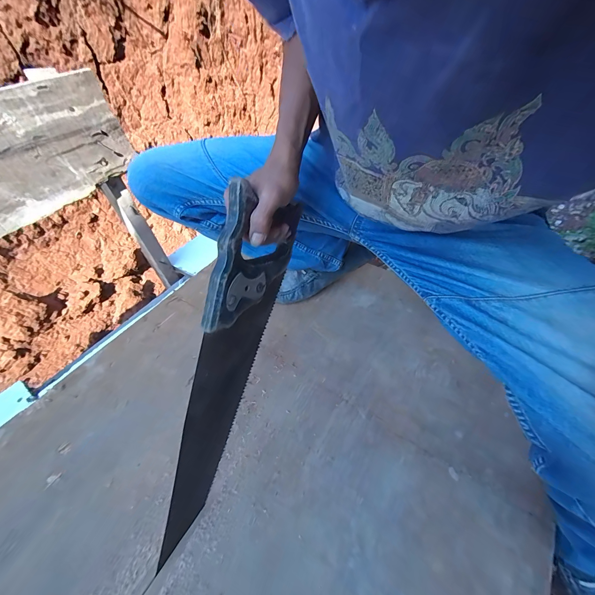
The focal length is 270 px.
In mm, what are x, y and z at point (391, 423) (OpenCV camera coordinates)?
(155, 210, 454)

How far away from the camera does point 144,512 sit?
0.396 meters

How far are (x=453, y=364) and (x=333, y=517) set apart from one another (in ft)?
1.071

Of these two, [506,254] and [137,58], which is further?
[137,58]

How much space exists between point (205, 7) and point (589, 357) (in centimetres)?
193.2

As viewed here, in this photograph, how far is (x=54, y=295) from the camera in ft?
4.387

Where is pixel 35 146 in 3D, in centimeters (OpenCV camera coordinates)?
(-44.0, -25.5, 46.1)

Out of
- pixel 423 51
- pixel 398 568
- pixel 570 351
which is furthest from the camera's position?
pixel 398 568

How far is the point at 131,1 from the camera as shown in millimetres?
1236

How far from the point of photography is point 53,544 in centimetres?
38.0

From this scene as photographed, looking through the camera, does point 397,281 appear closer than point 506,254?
No

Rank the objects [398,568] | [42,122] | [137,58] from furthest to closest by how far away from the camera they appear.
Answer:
1. [137,58]
2. [42,122]
3. [398,568]

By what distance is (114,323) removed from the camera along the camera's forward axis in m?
1.178

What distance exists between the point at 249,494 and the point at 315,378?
0.671 ft

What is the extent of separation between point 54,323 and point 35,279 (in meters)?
0.314

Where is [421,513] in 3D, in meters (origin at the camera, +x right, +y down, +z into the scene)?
(0.171, 0.299, 0.379)

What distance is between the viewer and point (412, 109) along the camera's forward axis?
0.168m

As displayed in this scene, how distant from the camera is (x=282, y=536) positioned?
1.218ft

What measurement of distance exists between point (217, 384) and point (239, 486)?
184mm

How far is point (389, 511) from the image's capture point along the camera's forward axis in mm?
383

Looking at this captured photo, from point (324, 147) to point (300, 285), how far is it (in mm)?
288

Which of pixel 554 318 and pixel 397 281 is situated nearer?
pixel 554 318

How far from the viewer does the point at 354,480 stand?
408 mm
